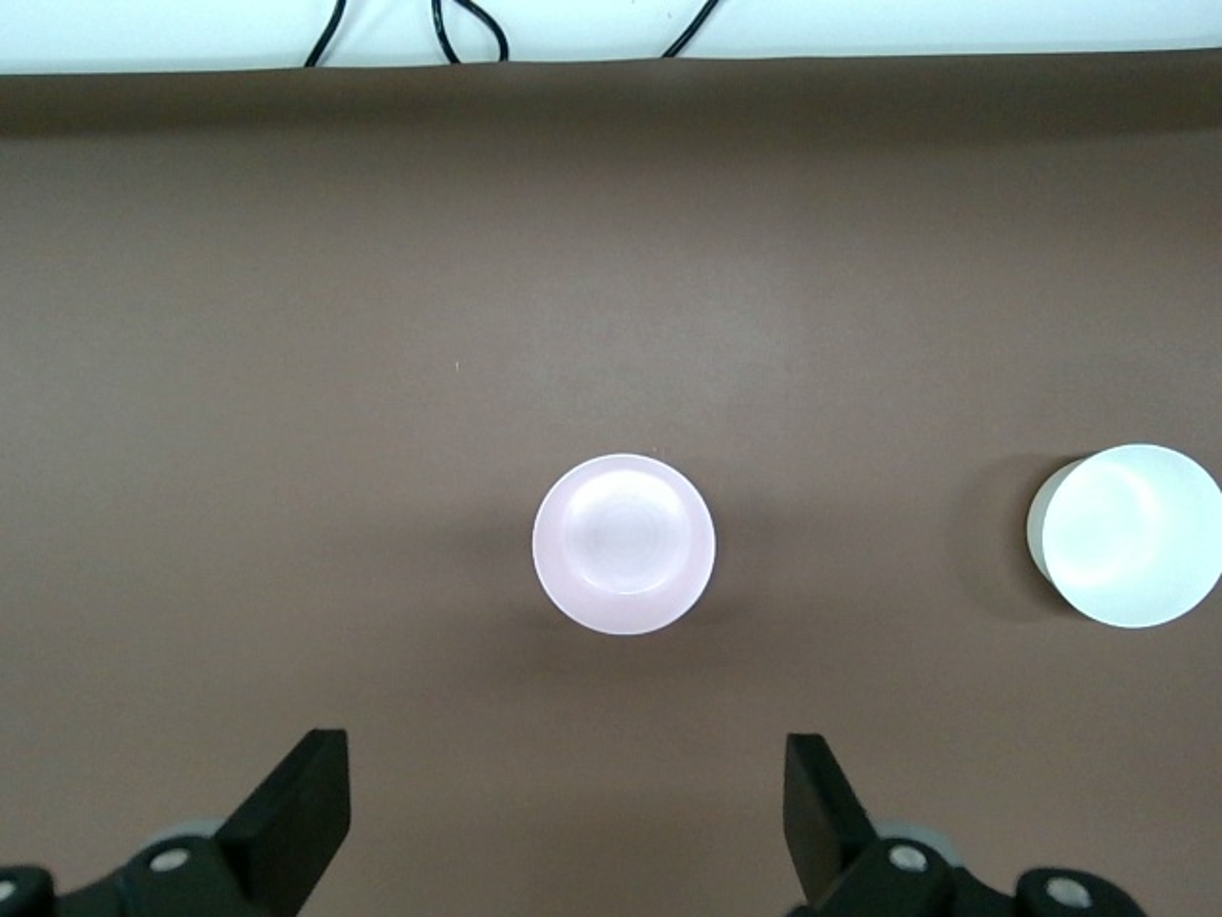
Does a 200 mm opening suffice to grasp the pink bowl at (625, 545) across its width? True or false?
true
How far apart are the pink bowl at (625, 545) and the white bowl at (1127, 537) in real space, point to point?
Around 342 mm.
